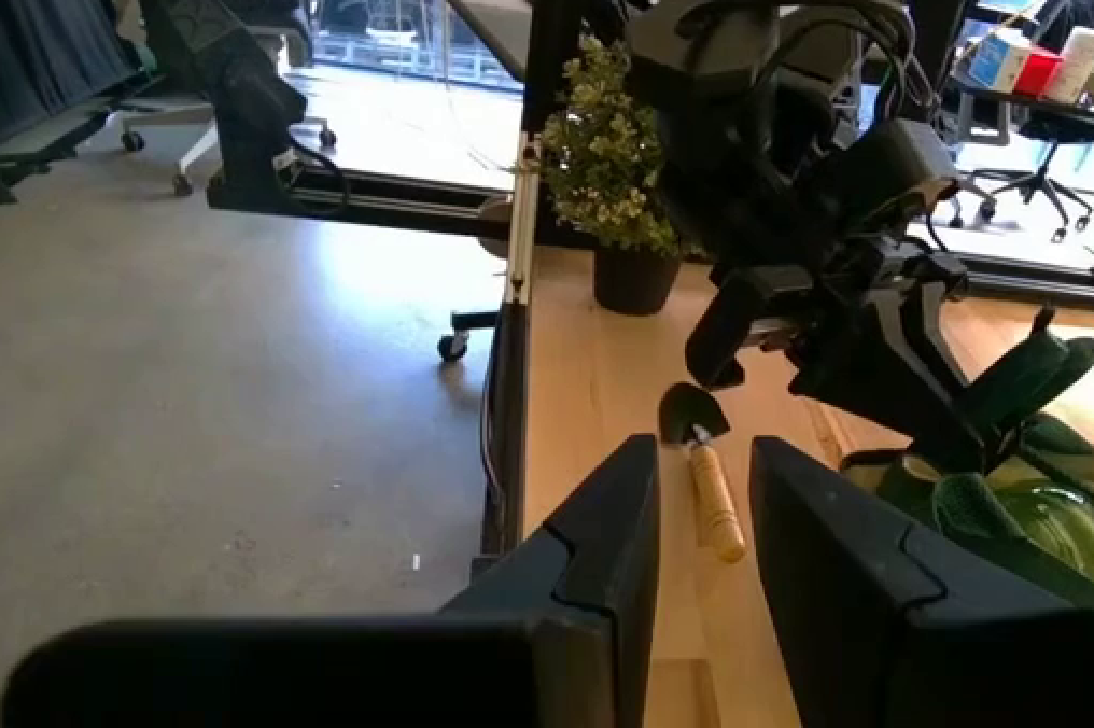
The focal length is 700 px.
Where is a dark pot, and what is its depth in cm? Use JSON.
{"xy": [632, 274], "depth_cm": 57.1}
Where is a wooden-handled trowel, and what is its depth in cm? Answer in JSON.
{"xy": [690, 412], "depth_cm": 49.9}
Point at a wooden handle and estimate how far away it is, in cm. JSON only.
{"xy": [718, 520], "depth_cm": 41.0}
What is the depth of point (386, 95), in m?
3.183
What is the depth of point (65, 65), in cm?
232.5
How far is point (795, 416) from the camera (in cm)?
52.9
